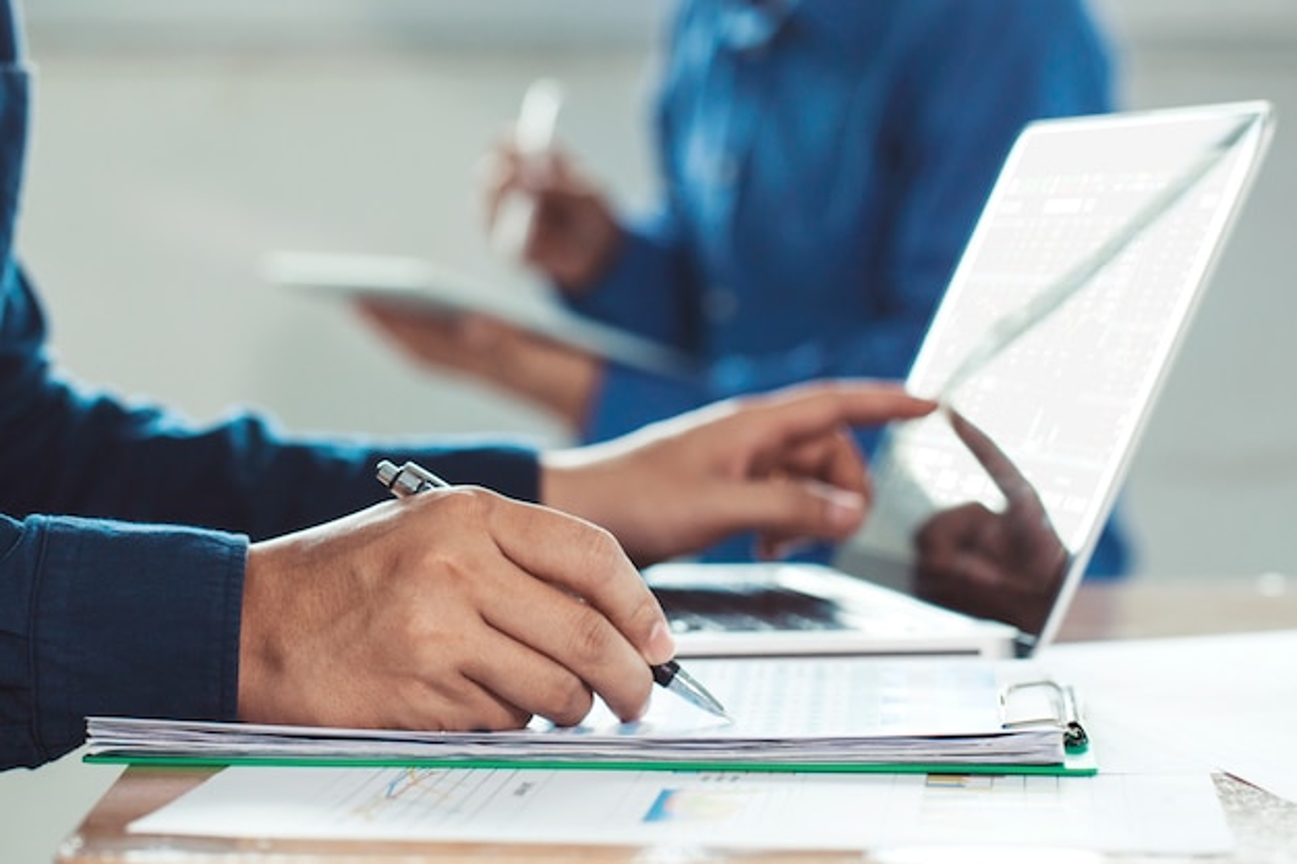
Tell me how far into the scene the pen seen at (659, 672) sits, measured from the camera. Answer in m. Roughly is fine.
0.79 metres
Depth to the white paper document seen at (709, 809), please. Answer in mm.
708 millimetres
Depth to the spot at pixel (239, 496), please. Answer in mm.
1099 millimetres
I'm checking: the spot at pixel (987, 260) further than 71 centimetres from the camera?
yes
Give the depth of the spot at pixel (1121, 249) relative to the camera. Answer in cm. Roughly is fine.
93 centimetres
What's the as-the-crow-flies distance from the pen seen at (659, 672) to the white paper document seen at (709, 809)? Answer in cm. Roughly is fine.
9 centimetres
